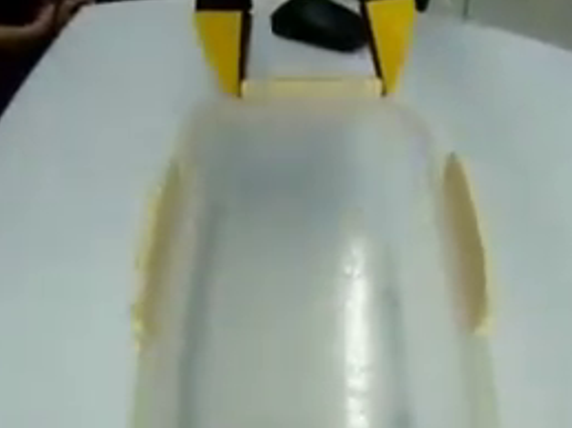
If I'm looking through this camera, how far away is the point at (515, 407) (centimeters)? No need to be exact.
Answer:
Depth: 21 centimetres.
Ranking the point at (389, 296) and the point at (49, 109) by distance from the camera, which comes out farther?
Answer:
Farther: the point at (49, 109)
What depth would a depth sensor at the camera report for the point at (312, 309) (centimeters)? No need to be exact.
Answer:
20 centimetres.
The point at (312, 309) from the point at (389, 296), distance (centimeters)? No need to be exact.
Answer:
They're about 6 centimetres apart.
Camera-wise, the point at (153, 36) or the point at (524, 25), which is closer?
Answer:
That's the point at (153, 36).
